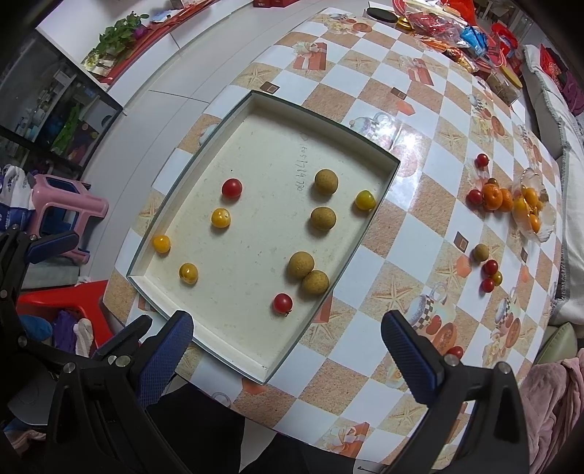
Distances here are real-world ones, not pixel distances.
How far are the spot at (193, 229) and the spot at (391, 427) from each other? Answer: 382 mm
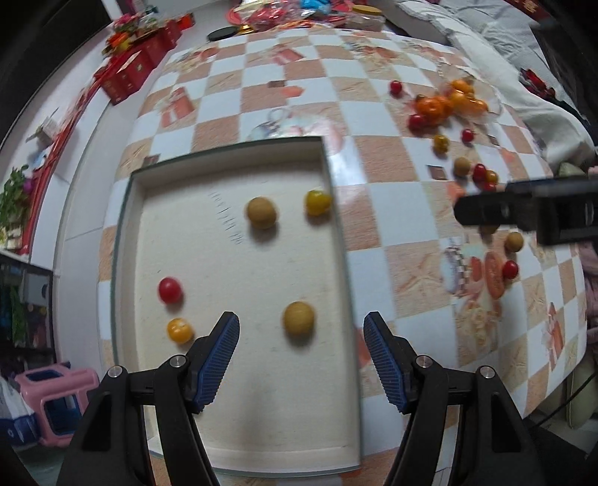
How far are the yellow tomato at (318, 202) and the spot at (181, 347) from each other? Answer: 179 mm
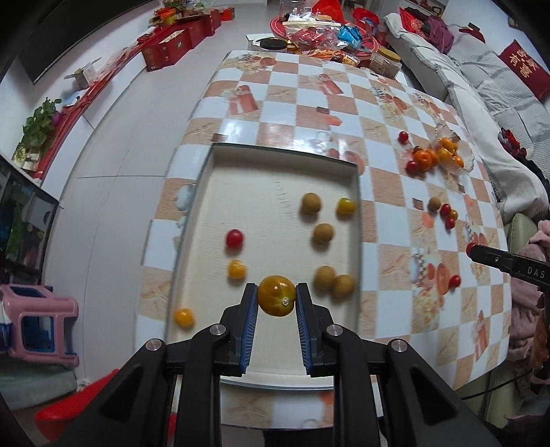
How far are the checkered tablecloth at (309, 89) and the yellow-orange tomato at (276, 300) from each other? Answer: 444 mm
